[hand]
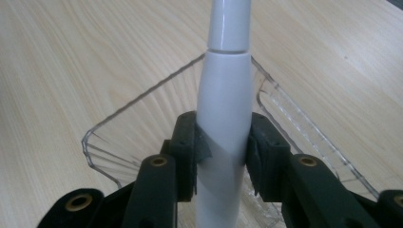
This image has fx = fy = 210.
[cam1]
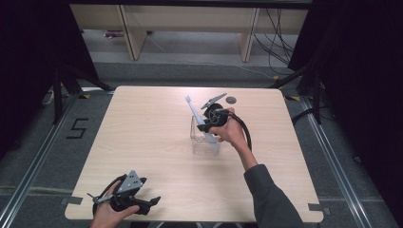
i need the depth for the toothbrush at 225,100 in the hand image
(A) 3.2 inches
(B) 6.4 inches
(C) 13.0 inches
A
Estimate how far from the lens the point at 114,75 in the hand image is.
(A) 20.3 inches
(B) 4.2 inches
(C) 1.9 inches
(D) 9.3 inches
D
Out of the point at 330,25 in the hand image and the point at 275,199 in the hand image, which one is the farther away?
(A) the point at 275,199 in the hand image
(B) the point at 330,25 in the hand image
B
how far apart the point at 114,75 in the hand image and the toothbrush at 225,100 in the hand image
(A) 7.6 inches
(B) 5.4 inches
A
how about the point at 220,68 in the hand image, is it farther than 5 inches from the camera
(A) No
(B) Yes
A
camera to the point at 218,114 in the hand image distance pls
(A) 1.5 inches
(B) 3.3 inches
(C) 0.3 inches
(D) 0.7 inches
B
